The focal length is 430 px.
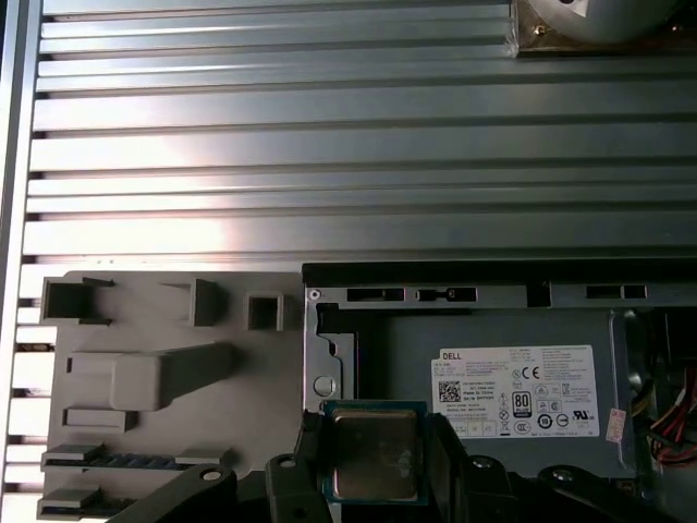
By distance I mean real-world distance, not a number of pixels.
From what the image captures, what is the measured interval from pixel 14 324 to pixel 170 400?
249 millimetres

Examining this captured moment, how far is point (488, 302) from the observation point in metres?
0.201

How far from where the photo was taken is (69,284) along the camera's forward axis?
357mm

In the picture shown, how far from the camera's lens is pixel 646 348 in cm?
32.6

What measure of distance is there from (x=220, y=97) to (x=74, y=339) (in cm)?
25.4

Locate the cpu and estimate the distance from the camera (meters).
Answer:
(373, 451), 0.150 meters

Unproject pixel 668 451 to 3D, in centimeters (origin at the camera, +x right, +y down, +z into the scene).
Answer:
(23.1, 13.3, 30.8)

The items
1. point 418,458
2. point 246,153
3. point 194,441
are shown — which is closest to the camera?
point 418,458

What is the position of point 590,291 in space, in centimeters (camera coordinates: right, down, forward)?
(11.3, 1.1, 19.9)

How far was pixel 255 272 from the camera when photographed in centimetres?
37.4

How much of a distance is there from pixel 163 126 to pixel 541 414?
38.7cm

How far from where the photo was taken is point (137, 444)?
14.24 inches

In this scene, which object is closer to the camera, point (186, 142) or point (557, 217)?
point (557, 217)

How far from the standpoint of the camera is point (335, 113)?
394 millimetres

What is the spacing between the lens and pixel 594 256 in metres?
0.366

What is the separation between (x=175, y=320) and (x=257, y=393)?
0.095 meters

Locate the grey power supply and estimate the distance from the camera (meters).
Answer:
[513,381], 0.206 meters

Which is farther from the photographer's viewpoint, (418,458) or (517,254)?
(517,254)

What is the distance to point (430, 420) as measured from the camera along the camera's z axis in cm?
14.4
